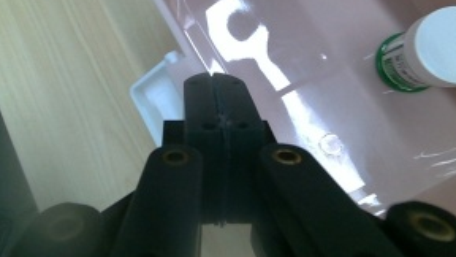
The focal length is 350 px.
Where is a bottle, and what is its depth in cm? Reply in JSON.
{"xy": [447, 54], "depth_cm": 17.0}
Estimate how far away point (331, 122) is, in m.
0.226
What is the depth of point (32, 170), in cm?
25.4
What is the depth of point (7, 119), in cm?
26.3
